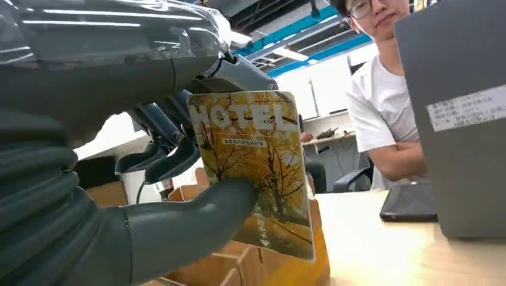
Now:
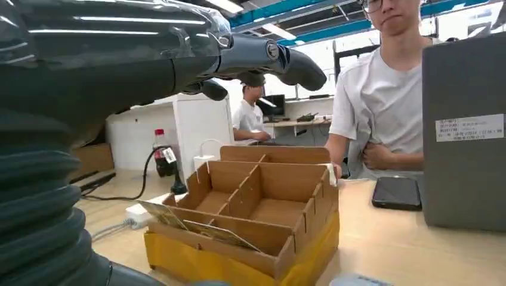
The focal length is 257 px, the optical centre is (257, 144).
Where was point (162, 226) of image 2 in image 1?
hidden
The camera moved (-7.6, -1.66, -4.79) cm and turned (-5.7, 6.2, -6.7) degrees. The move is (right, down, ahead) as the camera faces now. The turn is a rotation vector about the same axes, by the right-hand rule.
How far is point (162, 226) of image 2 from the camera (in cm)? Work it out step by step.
Match in image 1: hidden, so can't triangulate
Depth: about 31.2 cm
